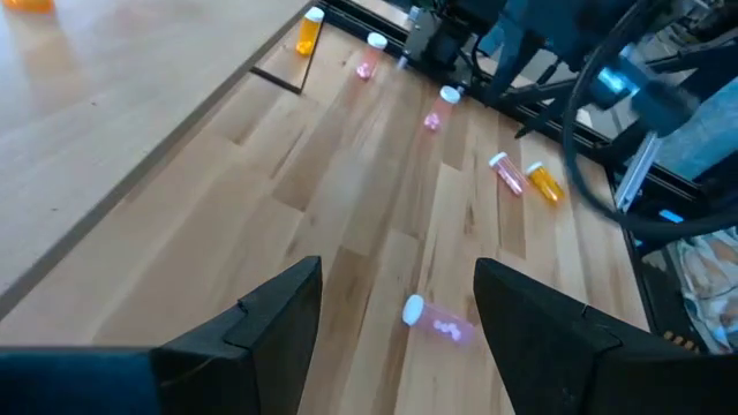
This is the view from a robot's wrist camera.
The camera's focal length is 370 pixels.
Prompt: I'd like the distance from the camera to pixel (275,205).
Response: approx. 36.3 centimeters

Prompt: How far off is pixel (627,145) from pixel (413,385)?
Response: approx. 57.7 centimeters

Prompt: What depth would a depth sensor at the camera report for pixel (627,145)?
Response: approx. 63.4 centimeters

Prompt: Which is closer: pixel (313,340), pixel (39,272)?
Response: pixel (313,340)

